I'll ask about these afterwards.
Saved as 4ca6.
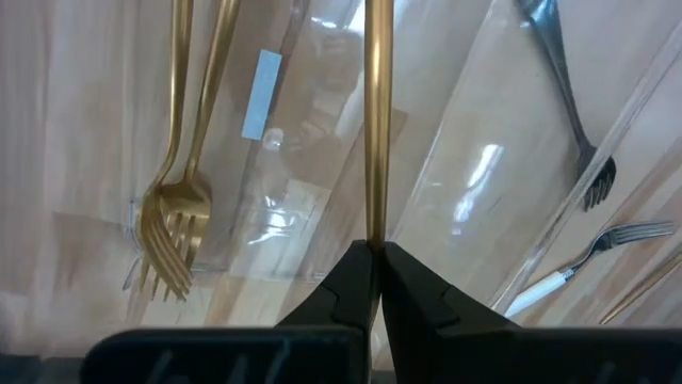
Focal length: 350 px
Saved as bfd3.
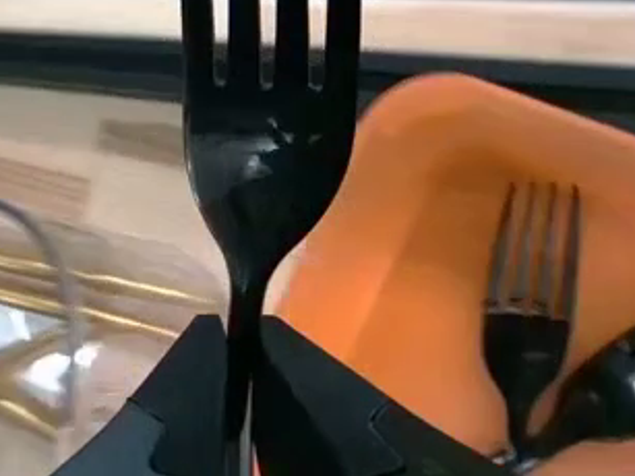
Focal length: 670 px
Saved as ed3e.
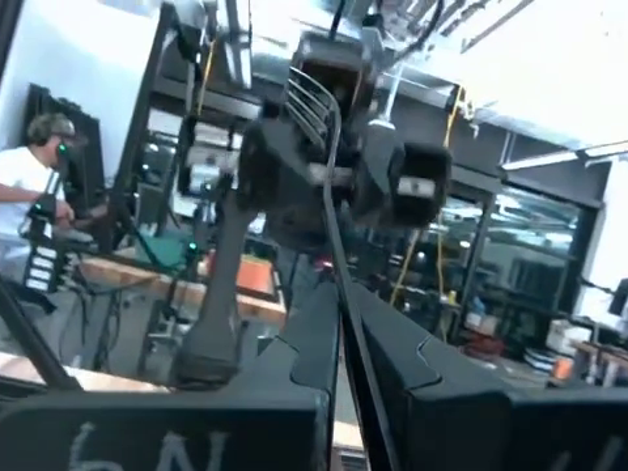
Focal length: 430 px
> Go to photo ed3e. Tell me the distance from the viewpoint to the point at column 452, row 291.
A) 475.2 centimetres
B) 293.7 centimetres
A
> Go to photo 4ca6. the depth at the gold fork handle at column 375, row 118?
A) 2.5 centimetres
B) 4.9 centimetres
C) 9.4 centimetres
C
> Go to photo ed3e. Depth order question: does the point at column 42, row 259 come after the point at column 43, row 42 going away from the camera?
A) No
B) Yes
A
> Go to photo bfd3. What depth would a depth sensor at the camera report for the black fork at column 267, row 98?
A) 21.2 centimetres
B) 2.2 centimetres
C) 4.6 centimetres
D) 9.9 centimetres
D
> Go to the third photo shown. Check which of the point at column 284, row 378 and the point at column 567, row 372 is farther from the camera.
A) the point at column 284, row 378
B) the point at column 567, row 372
B
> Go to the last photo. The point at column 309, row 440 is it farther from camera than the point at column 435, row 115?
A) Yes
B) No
B
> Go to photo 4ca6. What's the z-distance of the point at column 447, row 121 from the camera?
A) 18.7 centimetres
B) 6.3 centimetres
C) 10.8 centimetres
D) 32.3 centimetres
A
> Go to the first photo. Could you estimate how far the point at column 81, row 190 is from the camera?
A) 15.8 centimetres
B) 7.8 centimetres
A
